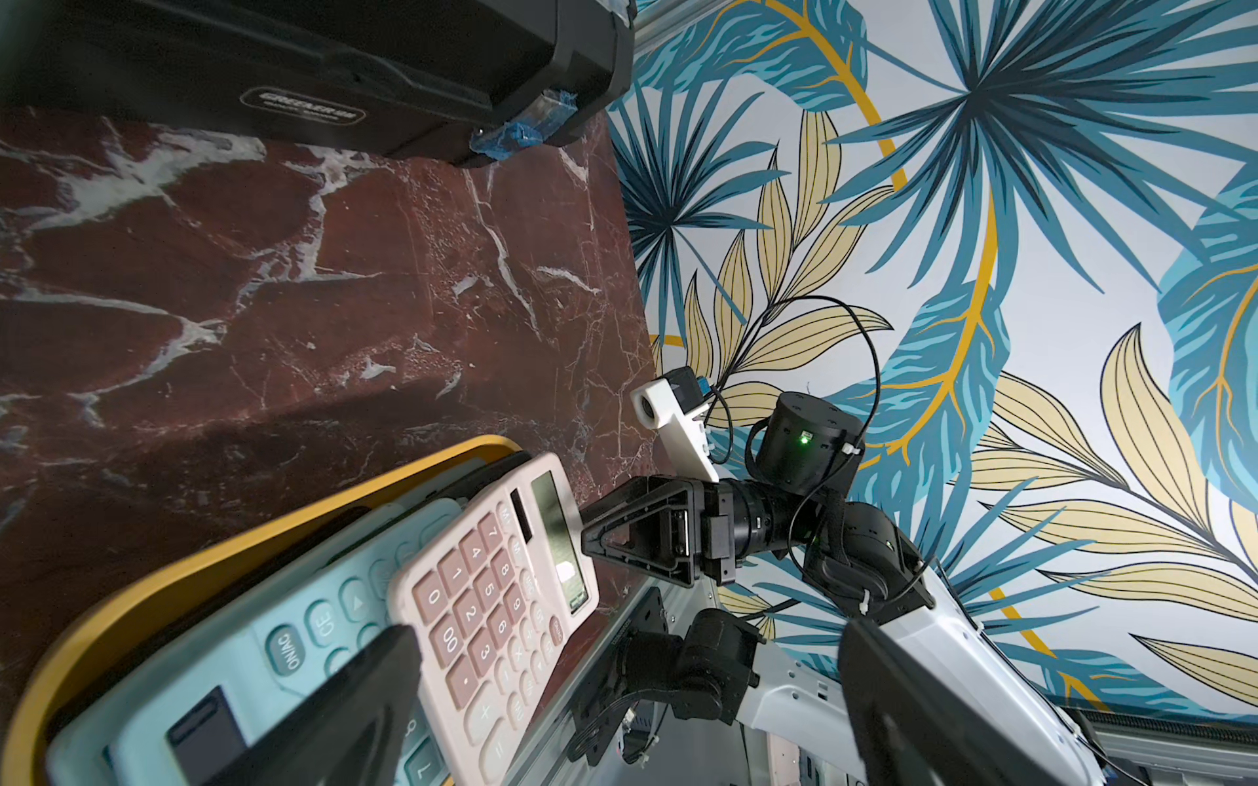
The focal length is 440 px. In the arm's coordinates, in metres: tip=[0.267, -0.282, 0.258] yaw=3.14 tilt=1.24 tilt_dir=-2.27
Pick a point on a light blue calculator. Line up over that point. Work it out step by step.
Light blue calculator: pixel (198, 702)
Where the gripper would land: (250, 606)
Offset right in the picture ≈ -0.012 m
Offset up in the picture ≈ -0.026 m
Picture right, in the arm's axes = (cos(yaw), sin(yaw)) = (cos(3.14), sin(3.14)) = (-1.000, 0.002)
Picture up, in the arm's axes = (-sin(yaw), cos(yaw)) = (-0.002, -1.000)
Move = offset right * picture right + offset up * picture up = -0.012 * (-1.000, 0.002) + (-0.026) * (-0.002, -1.000) = (0.012, 0.026) m
New position = tip + move = (0.267, -0.282) + (0.012, 0.026) = (0.279, -0.256) m
Distance to move = sqrt(0.012^2 + 0.026^2) = 0.029 m
Lined up already (within 0.02 m)? 0.029 >= 0.02, so no
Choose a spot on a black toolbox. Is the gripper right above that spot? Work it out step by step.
Black toolbox: pixel (382, 77)
Where the gripper would land: (250, 606)
Offset right in the picture ≈ -0.014 m, ignoring height (the point only appears right of the landing spot because of the viewpoint)
Offset up in the picture ≈ 0.224 m
Picture right, in the arm's axes = (cos(yaw), sin(yaw)) = (cos(3.14), sin(3.14)) = (-1.000, 0.002)
Picture up, in the arm's axes = (-sin(yaw), cos(yaw)) = (-0.002, -1.000)
Move = offset right * picture right + offset up * picture up = -0.014 * (-1.000, 0.002) + 0.224 * (-0.002, -1.000) = (0.014, -0.224) m
New position = tip + move = (0.267, -0.282) + (0.014, -0.224) = (0.281, -0.506) m
Distance to move = sqrt(0.014^2 + (-0.224)^2) = 0.224 m
Lined up (within 0.02 m)? 0.224 >= 0.02, so no
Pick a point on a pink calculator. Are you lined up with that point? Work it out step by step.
Pink calculator: pixel (495, 593)
Where the gripper would land: (250, 606)
Offset right in the picture ≈ 0.099 m
Offset up in the picture ≈ -0.001 m
Picture right, in the arm's axes = (cos(yaw), sin(yaw)) = (cos(3.14), sin(3.14)) = (-1.000, 0.002)
Picture up, in the arm's axes = (-sin(yaw), cos(yaw)) = (-0.002, -1.000)
Move = offset right * picture right + offset up * picture up = 0.099 * (-1.000, 0.002) + (-0.001) * (-0.002, -1.000) = (-0.099, 0.001) m
New position = tip + move = (0.267, -0.282) + (-0.099, 0.001) = (0.168, -0.281) m
Distance to move = sqrt((-0.099)^2 + 0.001^2) = 0.099 m
Lined up (within 0.02 m)? 0.099 >= 0.02, so no
